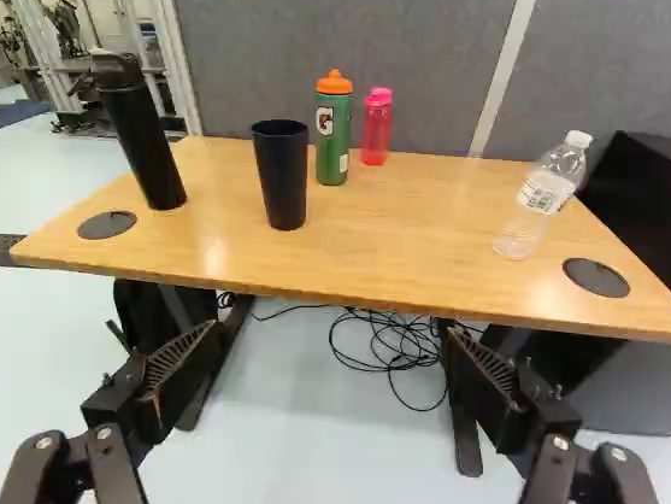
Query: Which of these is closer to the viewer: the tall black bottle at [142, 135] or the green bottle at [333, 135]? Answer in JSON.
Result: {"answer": "tall black bottle"}
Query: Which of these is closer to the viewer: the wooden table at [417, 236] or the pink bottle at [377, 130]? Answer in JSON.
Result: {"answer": "wooden table"}
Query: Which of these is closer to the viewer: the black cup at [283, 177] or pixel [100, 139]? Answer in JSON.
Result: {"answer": "black cup at [283, 177]"}
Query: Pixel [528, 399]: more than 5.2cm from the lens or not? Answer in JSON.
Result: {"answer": true}
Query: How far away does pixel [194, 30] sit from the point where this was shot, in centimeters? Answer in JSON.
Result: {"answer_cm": 77.2}
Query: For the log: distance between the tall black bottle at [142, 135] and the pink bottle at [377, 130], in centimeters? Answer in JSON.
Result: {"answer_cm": 50.7}
